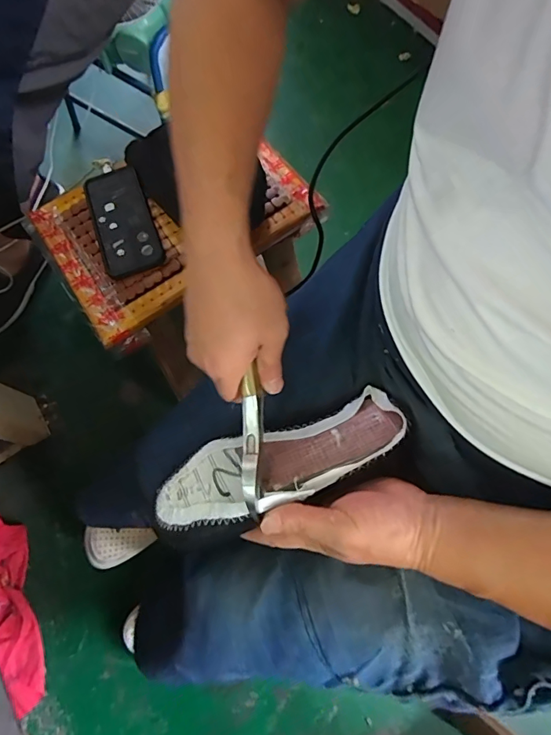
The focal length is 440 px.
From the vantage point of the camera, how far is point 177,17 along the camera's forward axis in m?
0.25

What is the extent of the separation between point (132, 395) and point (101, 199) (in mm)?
568

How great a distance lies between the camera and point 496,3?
0.630ft

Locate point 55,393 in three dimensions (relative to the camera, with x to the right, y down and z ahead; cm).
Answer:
(-51.5, 5.7, 100.8)

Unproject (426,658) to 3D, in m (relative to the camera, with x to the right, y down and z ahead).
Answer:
(0.119, 0.231, 0.396)

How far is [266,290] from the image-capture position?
1.017ft

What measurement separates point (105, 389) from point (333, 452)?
792 mm

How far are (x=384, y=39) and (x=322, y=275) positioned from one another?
1229 millimetres

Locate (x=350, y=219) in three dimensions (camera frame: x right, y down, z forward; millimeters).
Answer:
(191, -389, 1137)

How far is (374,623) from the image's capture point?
1.278 feet

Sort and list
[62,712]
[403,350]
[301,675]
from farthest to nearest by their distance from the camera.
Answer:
[62,712] > [301,675] > [403,350]

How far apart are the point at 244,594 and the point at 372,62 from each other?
58.04 inches

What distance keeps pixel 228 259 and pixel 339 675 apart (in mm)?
369

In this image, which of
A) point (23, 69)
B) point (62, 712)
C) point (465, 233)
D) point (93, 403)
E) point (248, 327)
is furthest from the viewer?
point (93, 403)

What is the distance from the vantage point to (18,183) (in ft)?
2.77

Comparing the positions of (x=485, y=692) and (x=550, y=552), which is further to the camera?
(x=485, y=692)

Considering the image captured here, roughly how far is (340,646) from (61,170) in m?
1.29

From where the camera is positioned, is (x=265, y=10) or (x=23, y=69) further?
(x=23, y=69)

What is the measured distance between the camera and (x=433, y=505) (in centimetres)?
36.2

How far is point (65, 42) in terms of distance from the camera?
674 mm

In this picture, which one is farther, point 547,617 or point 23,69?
point 23,69

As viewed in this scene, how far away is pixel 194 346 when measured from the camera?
326 mm

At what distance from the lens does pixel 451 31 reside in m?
0.22
